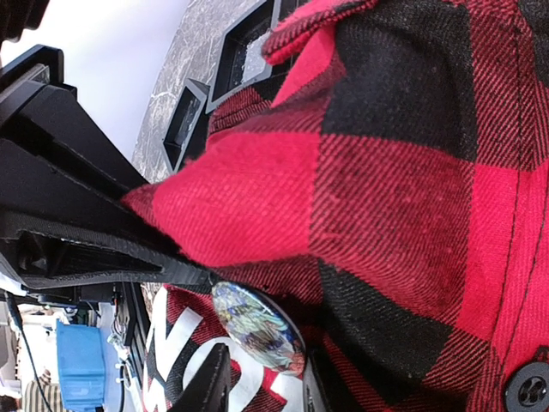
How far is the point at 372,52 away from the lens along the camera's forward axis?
0.178 feet

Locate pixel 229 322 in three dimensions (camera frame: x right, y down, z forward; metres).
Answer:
(-0.013, 0.040, 0.096)

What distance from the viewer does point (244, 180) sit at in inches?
2.14

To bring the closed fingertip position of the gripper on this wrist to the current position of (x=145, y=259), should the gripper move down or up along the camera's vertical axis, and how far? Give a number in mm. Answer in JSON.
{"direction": "up", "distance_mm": 36}

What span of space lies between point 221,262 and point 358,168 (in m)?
0.04

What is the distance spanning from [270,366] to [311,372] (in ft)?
0.08

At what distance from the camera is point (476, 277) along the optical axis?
5.0 cm

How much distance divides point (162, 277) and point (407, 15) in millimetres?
103

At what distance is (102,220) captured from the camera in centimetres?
7.2

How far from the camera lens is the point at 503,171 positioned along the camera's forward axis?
48 mm

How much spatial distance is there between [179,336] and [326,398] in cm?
7.7

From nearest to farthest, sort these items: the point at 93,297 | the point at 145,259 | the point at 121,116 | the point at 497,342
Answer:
the point at 497,342, the point at 145,259, the point at 93,297, the point at 121,116

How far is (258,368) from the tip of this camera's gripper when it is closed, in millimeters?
12

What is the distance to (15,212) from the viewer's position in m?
0.06

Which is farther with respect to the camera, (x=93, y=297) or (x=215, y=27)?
(x=93, y=297)

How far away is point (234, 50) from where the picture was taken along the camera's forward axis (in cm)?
18.4

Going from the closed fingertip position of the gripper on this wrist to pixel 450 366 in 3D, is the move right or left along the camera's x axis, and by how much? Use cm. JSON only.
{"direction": "right", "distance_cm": 3.7}

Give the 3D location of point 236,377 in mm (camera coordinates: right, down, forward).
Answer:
(-12, 67, 102)

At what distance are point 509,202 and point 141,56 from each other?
524mm

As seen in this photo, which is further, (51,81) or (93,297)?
(93,297)

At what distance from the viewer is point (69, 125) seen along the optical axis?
0.242 ft

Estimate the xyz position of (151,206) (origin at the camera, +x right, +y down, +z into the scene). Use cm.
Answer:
(-2.8, 0.0, 6.8)

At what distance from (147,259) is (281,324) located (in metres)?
0.04

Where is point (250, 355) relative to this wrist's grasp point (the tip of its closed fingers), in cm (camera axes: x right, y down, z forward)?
(-0.6, 0.4, 0.7)

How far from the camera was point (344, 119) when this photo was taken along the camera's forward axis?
51 millimetres

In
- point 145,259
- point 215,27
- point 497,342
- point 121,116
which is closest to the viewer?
point 497,342
